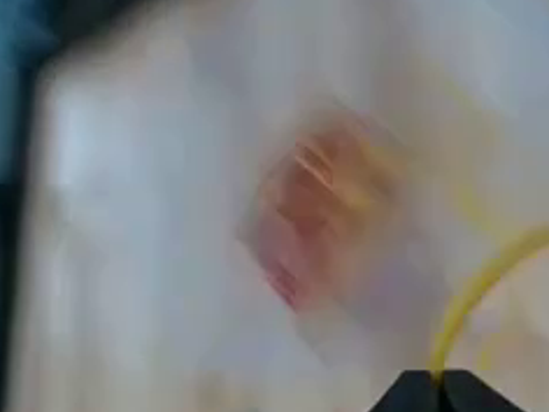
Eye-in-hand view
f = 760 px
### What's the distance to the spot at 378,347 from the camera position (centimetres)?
33.3 centimetres

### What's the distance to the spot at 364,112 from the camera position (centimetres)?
37.9 centimetres

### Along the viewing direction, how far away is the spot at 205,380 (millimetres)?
408 millimetres

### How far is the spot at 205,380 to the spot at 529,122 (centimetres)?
21.7 centimetres

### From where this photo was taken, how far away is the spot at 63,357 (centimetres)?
51.3 centimetres

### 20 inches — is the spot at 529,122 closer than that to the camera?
yes

